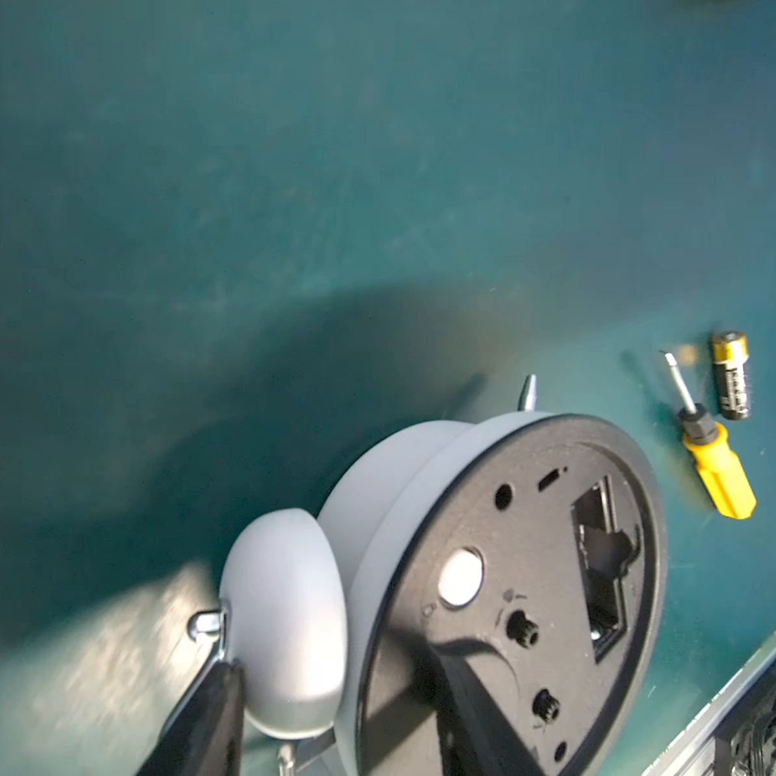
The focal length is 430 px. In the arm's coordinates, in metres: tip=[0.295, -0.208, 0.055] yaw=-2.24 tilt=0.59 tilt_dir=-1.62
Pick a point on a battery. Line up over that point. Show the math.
Battery: at (732, 376)
Where the gripper would land: (346, 662)
Gap right in the picture ~ 0.257 m
Gap up in the picture ~ 0.050 m
Picture right, in the arm's axes = (cos(yaw), sin(yaw)) = (cos(-2.24), sin(-2.24)) = (-0.620, -0.784)
Picture up, in the arm's axes = (-sin(yaw), cos(yaw)) = (0.784, -0.620)
Move = gap right * picture right + gap up * picture up = 0.257 * (-0.620, -0.784) + 0.050 * (0.784, -0.620) = (-0.120, -0.232) m
New position = tip + move = (0.295, -0.208) + (-0.120, -0.232) = (0.175, -0.440) m
Length of the move = sqrt((-0.120)**2 + (-0.232)**2) = 0.261 m
Lined up before the move (within 0.02 m)? 0.261 >= 0.02, so no
